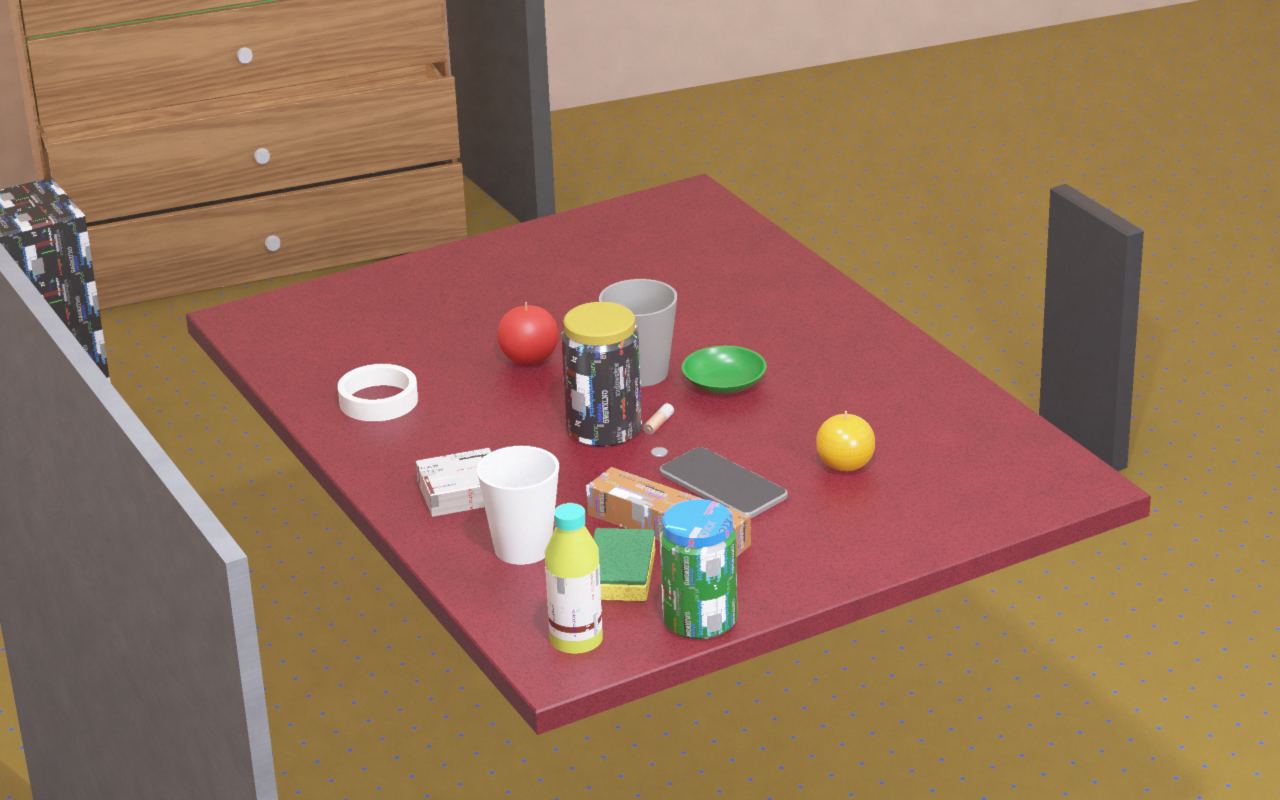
- camera-to-bottle @ x=573, y=583 distance (m): 2.65
- depth diff the spot at pixel x=1149, y=54 - the spot at pixel x=547, y=536 (m): 2.79
- the bottle @ x=573, y=583 / the phone @ x=723, y=481 distance (m): 0.35
- greater camera distance (the battery @ x=658, y=419, the spot at pixel x=33, y=208): spot at pixel x=33, y=208
- camera distance difference the spot at pixel x=1254, y=358 vs the spot at pixel x=597, y=645 (m): 1.80
- camera depth of the phone @ x=723, y=481 (m): 2.95
- true distance the battery @ x=658, y=419 to the spot at pixel x=547, y=536 (m): 0.29
